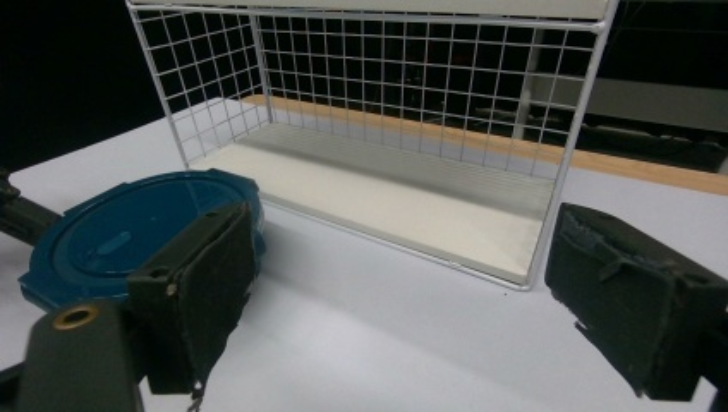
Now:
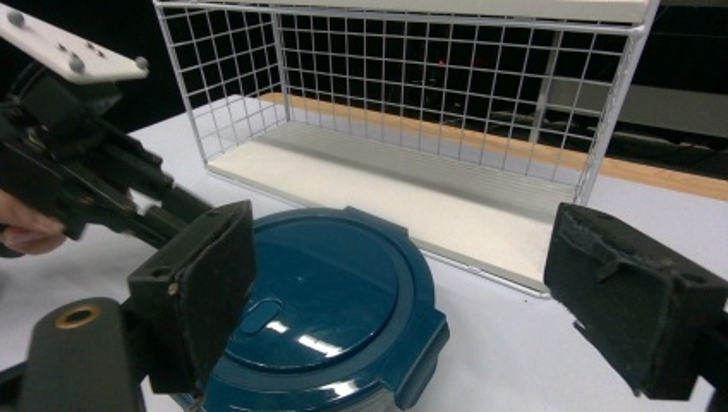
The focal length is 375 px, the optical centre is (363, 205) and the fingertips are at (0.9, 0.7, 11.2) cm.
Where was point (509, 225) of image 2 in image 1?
[489, 221]
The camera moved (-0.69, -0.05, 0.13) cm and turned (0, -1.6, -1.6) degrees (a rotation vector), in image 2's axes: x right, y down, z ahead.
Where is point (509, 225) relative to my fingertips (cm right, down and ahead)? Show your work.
Same point in image 1: (489, 221)
Lens distortion: small
Without the rotation = (489, 221) rotated by (0, 1.6, 1.6) degrees = (500, 225)
Parallax in x = 500 - 509 = -9 px, too small to triangulate
Depth by eye ≈ 33.7 cm
Right of the camera = (x - centre x) × depth / focal length = (509 - 363) × 33.7 / 375 = 13.1 cm
Down from the camera = (y - centre y) × depth / focal length = (225 - 205) × 33.7 / 375 = 1.8 cm
Offset = (right, down, depth) - fingertips = (13.1, 1.8, 33.7) - (0.9, 0.7, 11.2) = (12.2, 1.1, 22.5) cm
If I closed now, would that point be between the fingertips? no
